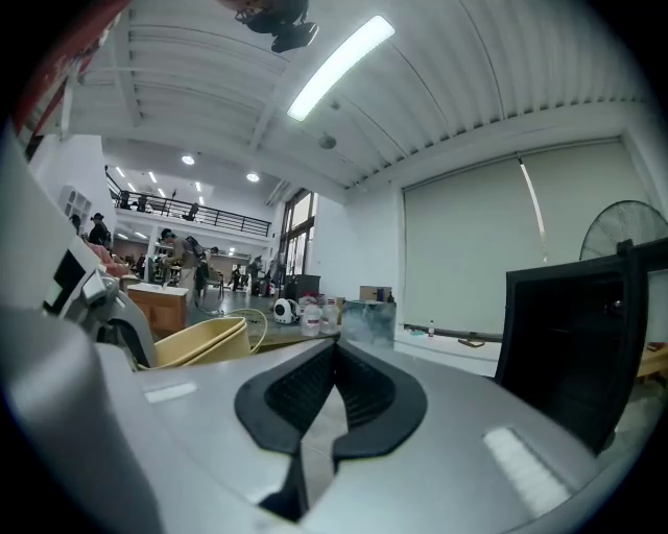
Let me know how far beyond the surface at x=387, y=126 the surface at x=251, y=164 sits along the viewing direction. (Unit: m) Leave out the unit.
0.48

What's the distance from my viewpoint to the surface at x=409, y=300 in m? Leave out the unit.
2.07

Is the surface at x=409, y=258 at a shallower depth than the surface at x=379, y=187?
Yes

Please compute the straight-line distance between the surface at x=408, y=160 and the surface at x=286, y=326. (Unit: m) Leave out the unit.
3.20

Camera distance of the surface at x=408, y=160 in m? Leave out the unit.
2.00

